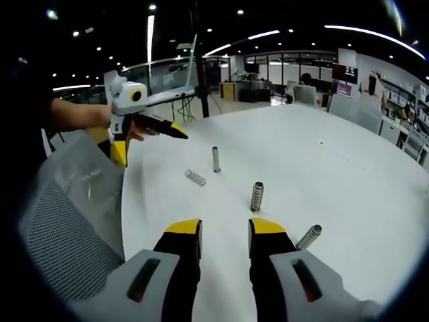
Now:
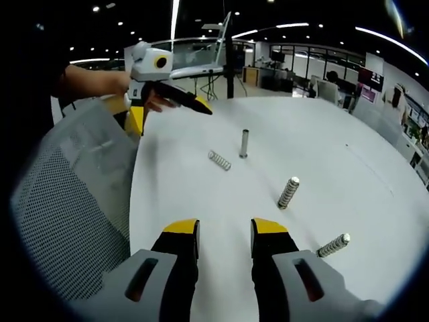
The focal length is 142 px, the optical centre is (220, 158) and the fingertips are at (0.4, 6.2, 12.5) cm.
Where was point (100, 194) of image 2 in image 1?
[95, 220]
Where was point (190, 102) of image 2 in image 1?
[167, 129]
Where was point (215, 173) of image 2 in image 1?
[191, 189]
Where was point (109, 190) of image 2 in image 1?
[103, 218]
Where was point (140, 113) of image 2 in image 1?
[122, 147]
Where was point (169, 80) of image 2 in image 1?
[146, 111]
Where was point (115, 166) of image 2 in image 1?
[105, 194]
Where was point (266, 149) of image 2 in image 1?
[238, 161]
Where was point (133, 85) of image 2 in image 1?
[114, 119]
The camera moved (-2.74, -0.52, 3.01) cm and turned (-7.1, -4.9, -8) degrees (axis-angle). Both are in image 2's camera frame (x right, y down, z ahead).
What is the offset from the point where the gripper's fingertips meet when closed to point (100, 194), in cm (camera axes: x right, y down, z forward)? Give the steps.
In image 1: (95, 220)
Lens distortion: too large to triangulate
Estimated depth ≈ 16.4 cm
Right of the camera ≈ -19.5 cm
Down from the camera ≈ 5.8 cm
Offset = (right, down, depth) − fingertips = (-19.5, 5.8, 16.4) − (0.4, 6.2, 12.5) = (-19.9, -0.4, 3.9) cm
Between the fingers? no
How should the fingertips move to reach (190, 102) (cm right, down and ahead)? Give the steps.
In image 1: (167, 129)
Lens distortion: small
Without the rotation = (167, 129) rotated by (7.1, 4.9, 8) degrees = (185, 105)
Disparity in x = 185 − 190 = -5 px, too small to triangulate
Estimated depth ≈ 26.4 cm
Right of the camera ≈ -6.0 cm
Down from the camera ≈ -11.2 cm
Offset = (right, down, depth) − fingertips = (-6.0, -11.2, 26.4) − (0.4, 6.2, 12.5) = (-6.4, -17.4, 13.9) cm
Between the fingers? no
